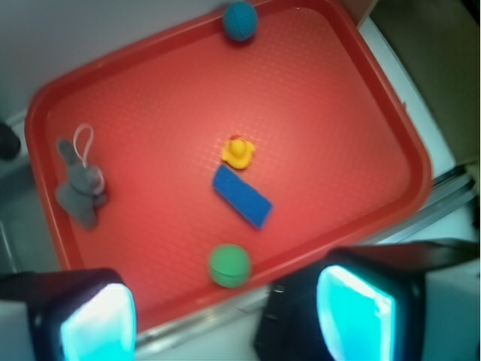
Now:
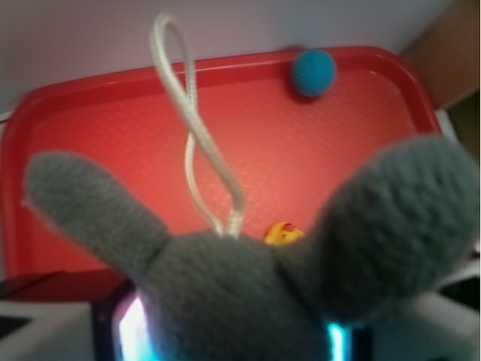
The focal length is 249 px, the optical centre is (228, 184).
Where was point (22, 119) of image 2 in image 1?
[38, 110]
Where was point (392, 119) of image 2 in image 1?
[320, 42]
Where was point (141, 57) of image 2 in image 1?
[109, 43]
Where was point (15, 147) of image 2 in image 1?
[37, 131]
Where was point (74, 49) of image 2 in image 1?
[61, 49]
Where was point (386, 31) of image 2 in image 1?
out of view
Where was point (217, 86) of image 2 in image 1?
[171, 51]
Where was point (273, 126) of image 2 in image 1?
[220, 71]
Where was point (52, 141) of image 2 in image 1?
[62, 121]
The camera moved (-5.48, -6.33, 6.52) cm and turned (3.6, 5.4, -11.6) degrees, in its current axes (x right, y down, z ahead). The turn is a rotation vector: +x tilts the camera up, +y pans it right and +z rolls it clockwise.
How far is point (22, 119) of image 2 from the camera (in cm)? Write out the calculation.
In image 1: (38, 110)
Lens distortion: too large to triangulate
Depth by eye ≈ 20.8 cm
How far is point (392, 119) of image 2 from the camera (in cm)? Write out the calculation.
In image 1: (320, 42)
Lens distortion: too large to triangulate
Depth by eye ≈ 24.6 cm
